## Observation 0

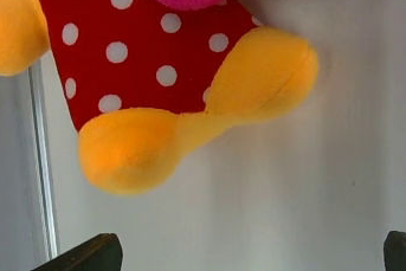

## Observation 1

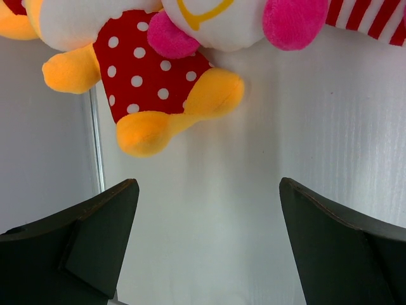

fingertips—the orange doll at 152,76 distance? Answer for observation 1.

0.085 m

